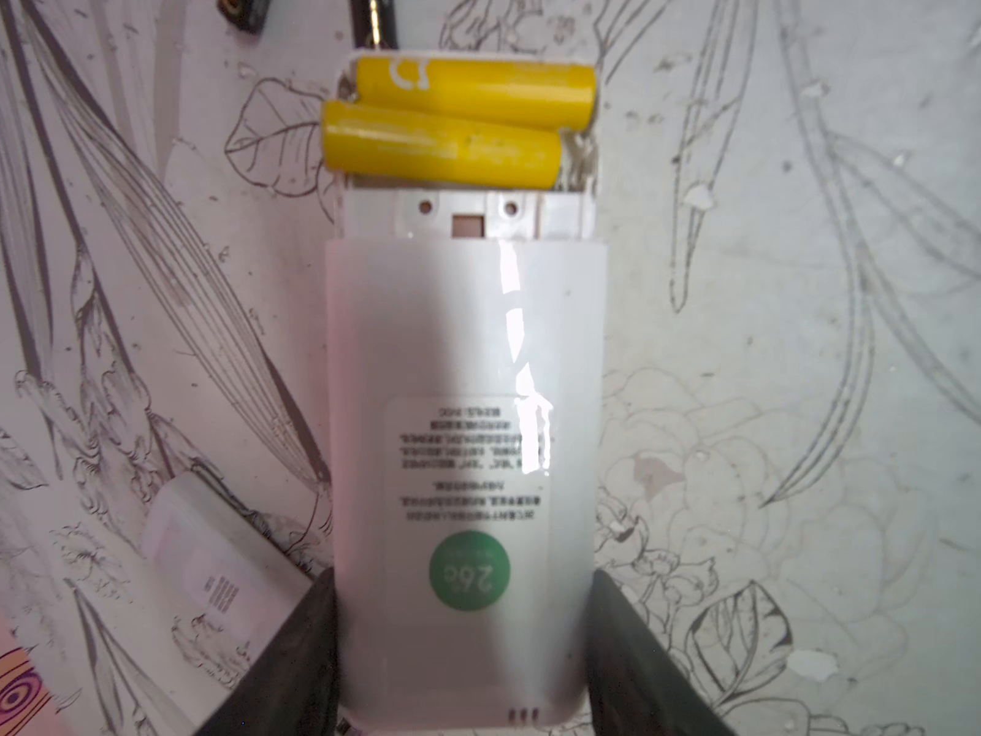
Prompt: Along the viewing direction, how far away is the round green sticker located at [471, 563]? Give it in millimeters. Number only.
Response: 79

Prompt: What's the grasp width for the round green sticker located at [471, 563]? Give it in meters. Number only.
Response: 0.015

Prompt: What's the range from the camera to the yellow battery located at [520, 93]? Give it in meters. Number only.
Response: 0.076

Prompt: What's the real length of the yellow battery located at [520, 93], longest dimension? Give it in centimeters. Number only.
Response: 4.4

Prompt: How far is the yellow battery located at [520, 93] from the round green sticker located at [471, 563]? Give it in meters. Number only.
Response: 0.083

